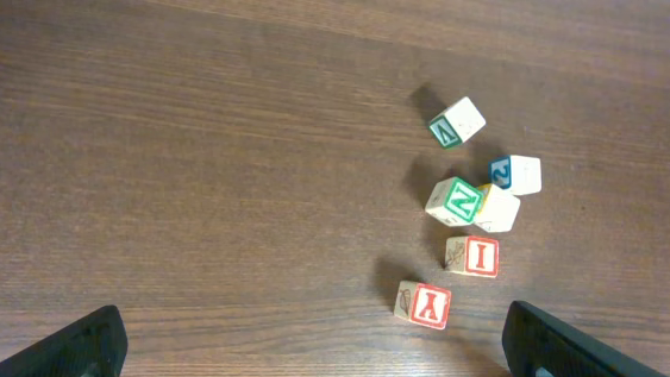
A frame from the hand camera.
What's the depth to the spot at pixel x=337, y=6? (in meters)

0.361 m

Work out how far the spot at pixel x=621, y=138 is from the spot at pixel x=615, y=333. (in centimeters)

20.4 cm

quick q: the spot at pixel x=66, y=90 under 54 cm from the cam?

yes

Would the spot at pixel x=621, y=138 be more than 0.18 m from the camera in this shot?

yes

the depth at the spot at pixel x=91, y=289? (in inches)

10.5 in

